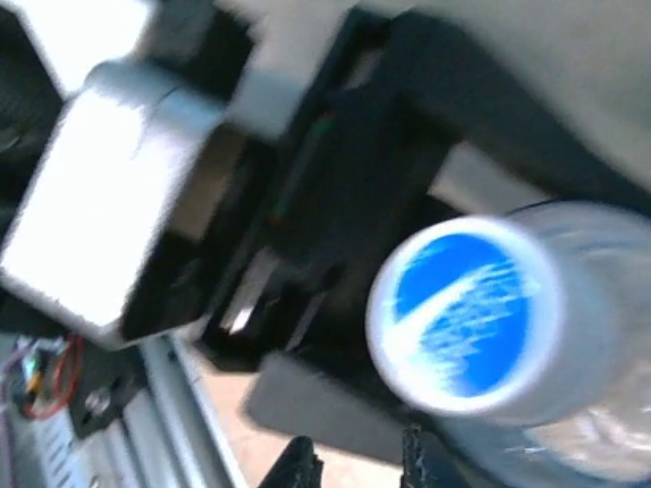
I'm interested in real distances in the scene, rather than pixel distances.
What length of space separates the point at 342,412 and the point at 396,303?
0.178ft

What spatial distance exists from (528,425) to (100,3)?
9.7 centimetres

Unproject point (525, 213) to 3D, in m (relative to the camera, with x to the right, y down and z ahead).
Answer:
(0.043, -0.007, 0.132)

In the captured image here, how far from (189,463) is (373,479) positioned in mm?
125

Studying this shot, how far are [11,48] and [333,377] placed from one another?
0.378 ft

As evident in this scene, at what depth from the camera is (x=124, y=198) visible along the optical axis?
0.309ft

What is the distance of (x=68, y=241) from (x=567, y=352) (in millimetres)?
75

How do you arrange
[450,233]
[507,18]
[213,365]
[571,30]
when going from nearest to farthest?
[450,233], [213,365], [571,30], [507,18]

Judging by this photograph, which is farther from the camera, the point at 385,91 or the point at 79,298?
the point at 385,91

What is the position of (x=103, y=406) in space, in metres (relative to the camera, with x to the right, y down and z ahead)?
(-0.140, 0.103, 0.396)

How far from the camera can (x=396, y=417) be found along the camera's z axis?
136mm

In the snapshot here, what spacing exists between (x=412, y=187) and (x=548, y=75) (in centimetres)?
14.2

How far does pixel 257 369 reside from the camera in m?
0.167

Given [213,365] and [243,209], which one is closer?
[243,209]

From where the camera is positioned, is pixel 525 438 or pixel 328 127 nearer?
pixel 525 438

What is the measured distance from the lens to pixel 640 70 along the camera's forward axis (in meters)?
0.246

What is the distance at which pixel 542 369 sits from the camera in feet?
0.263

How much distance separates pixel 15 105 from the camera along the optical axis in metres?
0.172

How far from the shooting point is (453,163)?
29.0cm

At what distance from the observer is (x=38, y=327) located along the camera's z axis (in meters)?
0.410

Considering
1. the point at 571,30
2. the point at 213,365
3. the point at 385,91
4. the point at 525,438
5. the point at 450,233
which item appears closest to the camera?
the point at 450,233

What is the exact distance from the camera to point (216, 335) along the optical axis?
163 mm

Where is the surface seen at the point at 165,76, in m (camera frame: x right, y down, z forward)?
(-0.025, -0.026, 0.099)
